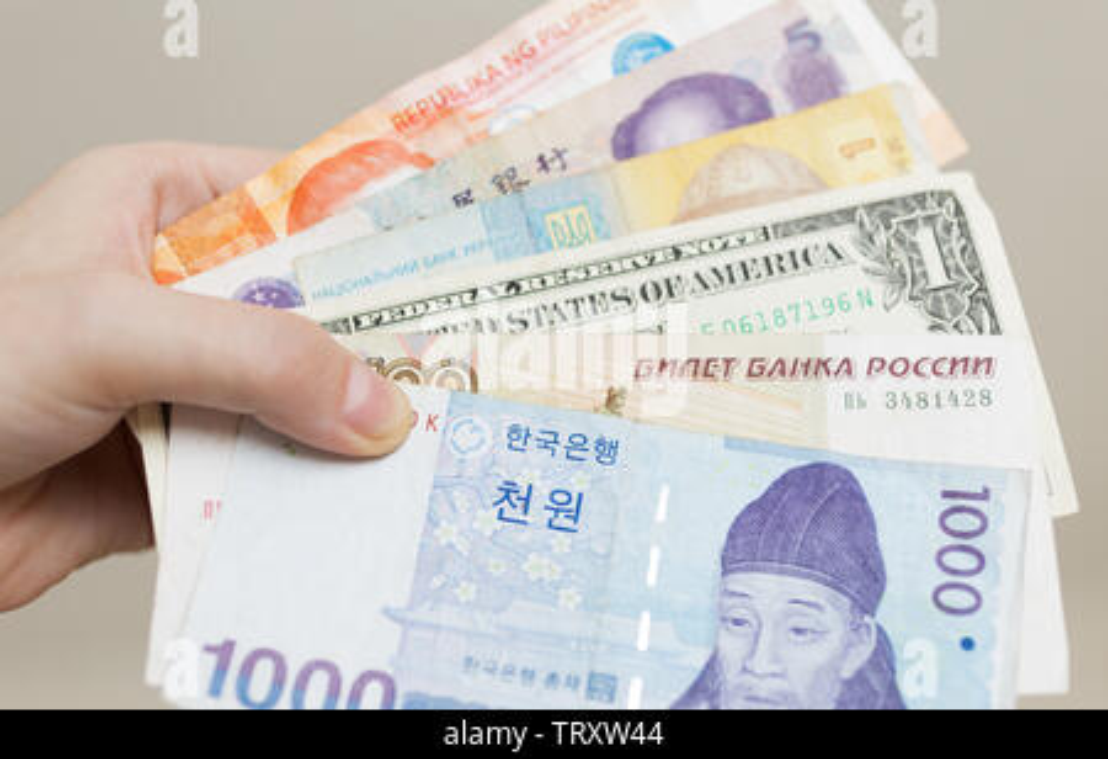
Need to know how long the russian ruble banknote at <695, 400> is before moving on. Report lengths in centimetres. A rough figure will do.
close to 15 cm
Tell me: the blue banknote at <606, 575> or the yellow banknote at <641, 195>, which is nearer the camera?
The blue banknote sits closer.
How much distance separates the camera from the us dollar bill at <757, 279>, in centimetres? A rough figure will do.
Roughly 29 cm from the viewpoint.
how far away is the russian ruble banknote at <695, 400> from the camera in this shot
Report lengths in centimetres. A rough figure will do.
Looks like 27 cm.
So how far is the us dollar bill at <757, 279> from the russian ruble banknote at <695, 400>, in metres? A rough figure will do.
It's about 0.03 m.
